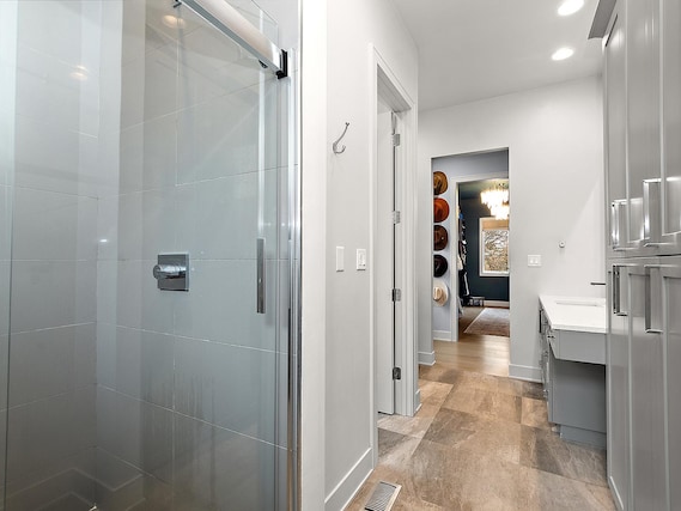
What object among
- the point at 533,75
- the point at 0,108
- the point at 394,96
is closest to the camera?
the point at 0,108

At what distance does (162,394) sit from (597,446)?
254 cm

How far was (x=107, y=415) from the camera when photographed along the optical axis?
5.50 ft

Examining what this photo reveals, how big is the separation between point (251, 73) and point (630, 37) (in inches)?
54.7

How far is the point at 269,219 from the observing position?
134 centimetres

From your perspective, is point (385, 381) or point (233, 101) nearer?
point (233, 101)

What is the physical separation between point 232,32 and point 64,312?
4.54ft

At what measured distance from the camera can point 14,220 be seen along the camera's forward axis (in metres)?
1.40

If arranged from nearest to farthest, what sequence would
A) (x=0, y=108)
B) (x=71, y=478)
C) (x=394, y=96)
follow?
1. (x=0, y=108)
2. (x=71, y=478)
3. (x=394, y=96)

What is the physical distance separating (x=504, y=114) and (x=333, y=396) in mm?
3468

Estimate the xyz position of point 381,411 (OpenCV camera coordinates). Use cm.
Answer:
(31, 120, 280)

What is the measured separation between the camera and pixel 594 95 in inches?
134

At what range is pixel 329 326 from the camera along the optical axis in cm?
165

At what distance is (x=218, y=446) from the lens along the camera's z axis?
143 cm

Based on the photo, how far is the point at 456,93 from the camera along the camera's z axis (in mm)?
3804

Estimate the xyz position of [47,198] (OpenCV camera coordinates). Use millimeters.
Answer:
(-1233, -241, 1510)

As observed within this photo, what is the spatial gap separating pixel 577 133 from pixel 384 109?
6.63 feet

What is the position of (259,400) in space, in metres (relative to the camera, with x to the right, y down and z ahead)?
(-0.31, 0.55, 1.38)

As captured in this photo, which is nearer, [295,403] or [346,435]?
[295,403]

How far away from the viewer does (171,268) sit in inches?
59.6

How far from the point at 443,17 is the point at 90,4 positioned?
7.19 ft

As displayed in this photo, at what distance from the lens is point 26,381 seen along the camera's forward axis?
1.48m
